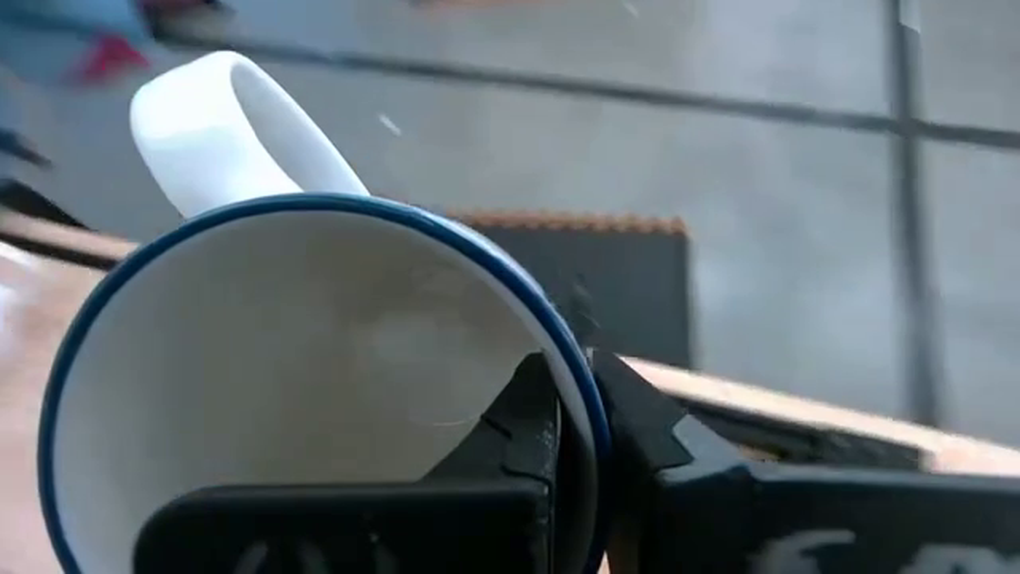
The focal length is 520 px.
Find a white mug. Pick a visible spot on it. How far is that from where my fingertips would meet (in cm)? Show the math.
Where the fingertips would meet: at (570, 376), depth: about 10.9 cm
White mug: at (295, 345), depth: about 10.3 cm
Forward = object depth - fingertip depth = 10.3 - 10.9 = -0.6 cm
Right of the fingertips: about -5.5 cm
Down from the fingertips: about -0.7 cm
Straight-line distance = sqrt(forward^2 + right^2 + down^2) = sqrt((-0.6)^2 + (-5.5)^2 + (-0.7)^2) = 5.6 cm
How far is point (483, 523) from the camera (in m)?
0.035
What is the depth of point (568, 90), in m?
1.805
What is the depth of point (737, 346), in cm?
126.8
